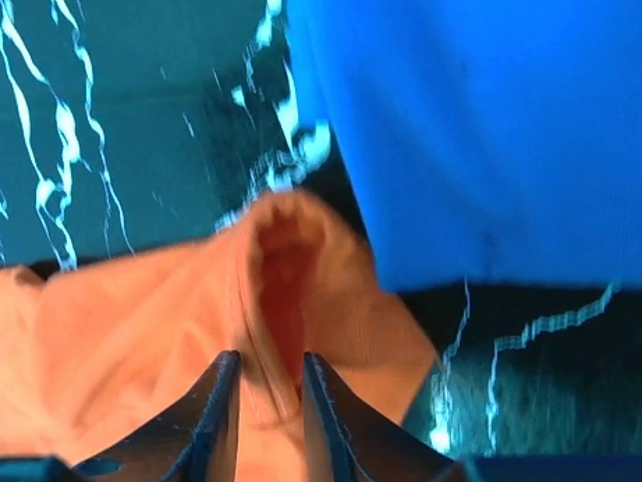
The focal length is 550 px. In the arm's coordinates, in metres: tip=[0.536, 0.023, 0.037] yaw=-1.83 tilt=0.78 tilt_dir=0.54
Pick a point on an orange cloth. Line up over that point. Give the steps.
Orange cloth: pixel (6, 361)
Spot straight below the gripper: (269, 362)
Gap right in the image: about -0.176 m
Gap up in the image: about -0.060 m
Image right, in the arm's axes = (cos(yaw), sin(yaw)) = (cos(-1.83), sin(-1.83)) = (-0.256, -0.967)
Image up, in the arm's axes = (-sin(yaw), cos(yaw)) = (0.967, -0.256)
Move = gap right * image right + gap up * image up = -0.176 * (-0.256, -0.967) + (-0.060) * (0.967, -0.256) = (-0.013, 0.186) m
Goal = tip + move = (0.536, 0.023) + (-0.013, 0.186) = (0.523, 0.209) m
Length of the move = sqrt((-0.013)^2 + 0.186^2) = 0.186 m
Lined up before the move (within 0.02 m)? 0.186 >= 0.02, so no
